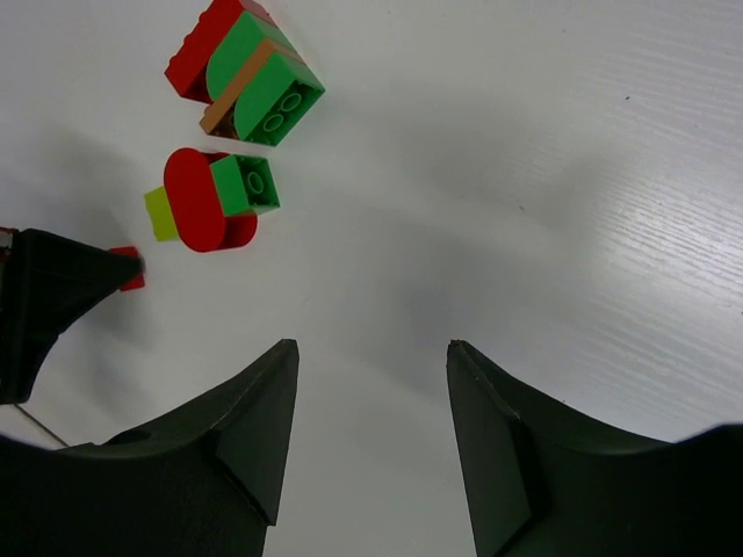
the green brick at (x=246, y=188) horizontal offset from tool tip ... Left 2.9 inches.
approach-axis distance from the fingertips to the green brick at (x=246, y=188) ... 5.3 inches.
